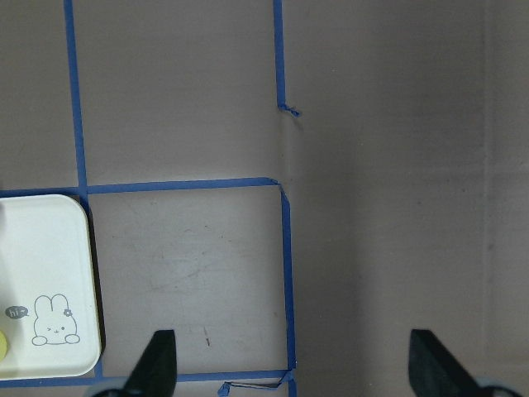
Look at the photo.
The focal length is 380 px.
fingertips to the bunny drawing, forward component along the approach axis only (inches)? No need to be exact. 12 inches
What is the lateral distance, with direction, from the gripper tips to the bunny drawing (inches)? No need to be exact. left 11 inches
